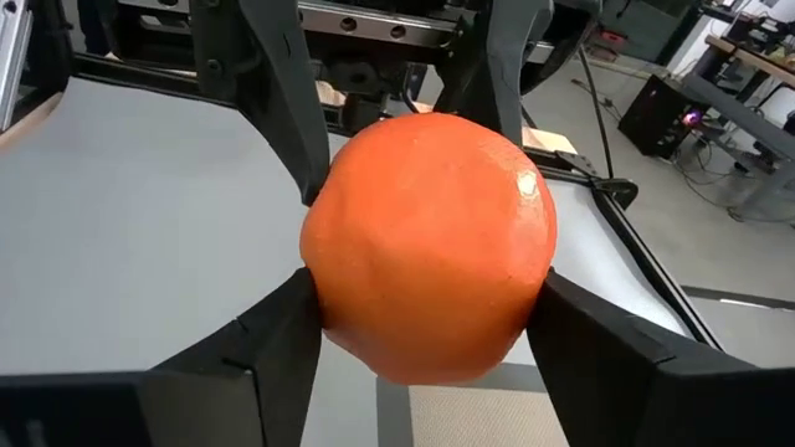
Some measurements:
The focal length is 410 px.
The orange has a width of 5 cm.
The photo places the orange at a depth of 8 cm.
